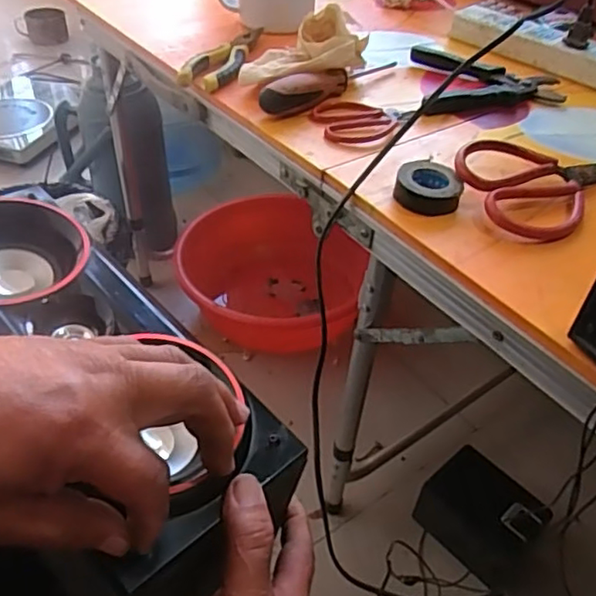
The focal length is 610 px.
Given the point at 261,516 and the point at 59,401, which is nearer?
the point at 59,401

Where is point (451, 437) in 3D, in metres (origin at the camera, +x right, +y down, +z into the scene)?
(0.239, 0.217, 0.957)

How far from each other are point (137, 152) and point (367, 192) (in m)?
0.780

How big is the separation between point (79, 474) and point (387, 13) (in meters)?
0.799

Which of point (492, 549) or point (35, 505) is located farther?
point (492, 549)

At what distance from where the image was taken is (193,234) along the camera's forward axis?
1.195m

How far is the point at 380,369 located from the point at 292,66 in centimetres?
63.7

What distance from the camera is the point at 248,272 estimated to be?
122.5 cm

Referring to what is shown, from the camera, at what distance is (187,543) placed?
0.950 ft

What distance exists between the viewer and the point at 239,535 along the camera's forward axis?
11.30 inches

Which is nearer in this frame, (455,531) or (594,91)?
(594,91)

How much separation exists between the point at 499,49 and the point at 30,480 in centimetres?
68.5

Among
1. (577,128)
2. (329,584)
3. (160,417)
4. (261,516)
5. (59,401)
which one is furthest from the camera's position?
(329,584)

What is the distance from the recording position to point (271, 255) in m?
1.223

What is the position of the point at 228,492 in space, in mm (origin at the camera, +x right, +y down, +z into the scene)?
(-34, 96, 302)

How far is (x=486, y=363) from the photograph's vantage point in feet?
3.259

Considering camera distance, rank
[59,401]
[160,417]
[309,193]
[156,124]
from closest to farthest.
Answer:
[59,401], [160,417], [309,193], [156,124]

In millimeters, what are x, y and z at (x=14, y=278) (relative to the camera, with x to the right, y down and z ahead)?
(-187, -13, 405)

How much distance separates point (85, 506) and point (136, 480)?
1.20 inches

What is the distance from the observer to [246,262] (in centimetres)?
122.3

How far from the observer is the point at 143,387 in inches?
10.21

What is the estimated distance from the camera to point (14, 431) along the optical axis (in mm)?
220

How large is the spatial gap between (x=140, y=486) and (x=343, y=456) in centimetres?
56.1
